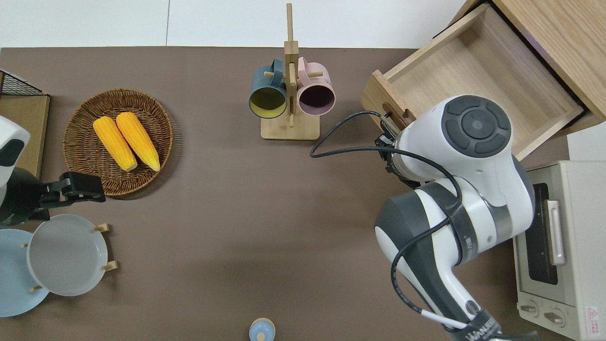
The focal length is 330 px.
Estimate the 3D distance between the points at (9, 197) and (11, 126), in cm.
8.0
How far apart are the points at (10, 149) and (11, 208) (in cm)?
7.4
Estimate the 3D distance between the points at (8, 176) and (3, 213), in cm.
4.7
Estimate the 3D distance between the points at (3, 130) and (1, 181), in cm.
5.3
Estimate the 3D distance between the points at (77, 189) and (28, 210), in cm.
5.5
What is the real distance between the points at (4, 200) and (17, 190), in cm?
1.5
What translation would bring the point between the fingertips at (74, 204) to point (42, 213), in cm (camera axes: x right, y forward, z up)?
-3.9, -1.5, -1.2
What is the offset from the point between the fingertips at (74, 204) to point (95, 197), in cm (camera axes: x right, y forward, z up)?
4.8, -2.3, 1.4
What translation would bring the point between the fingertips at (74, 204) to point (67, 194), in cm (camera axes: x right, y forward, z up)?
3.1, -5.9, 2.0
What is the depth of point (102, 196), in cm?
50.5
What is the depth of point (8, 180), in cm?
36.7
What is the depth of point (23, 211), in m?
0.388
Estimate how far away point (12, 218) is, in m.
0.381
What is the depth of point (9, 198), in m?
0.364
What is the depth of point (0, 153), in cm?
33.5
